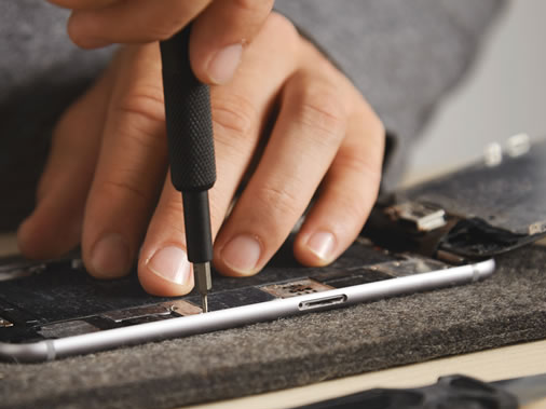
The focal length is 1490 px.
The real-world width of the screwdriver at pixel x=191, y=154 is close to 1.2 cm.
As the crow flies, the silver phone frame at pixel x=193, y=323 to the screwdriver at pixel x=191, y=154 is 4.6 cm.
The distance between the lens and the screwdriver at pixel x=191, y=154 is 39.1 cm.
